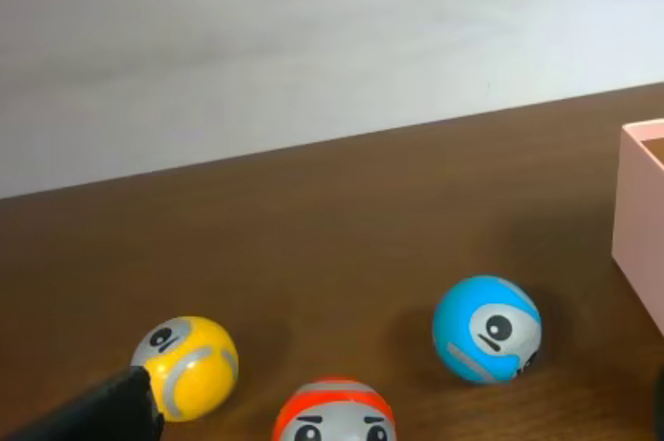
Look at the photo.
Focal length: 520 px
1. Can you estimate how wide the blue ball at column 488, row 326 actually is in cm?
5.4
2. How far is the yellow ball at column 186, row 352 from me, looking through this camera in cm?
27.7
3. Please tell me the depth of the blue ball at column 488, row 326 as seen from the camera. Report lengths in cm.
26.3
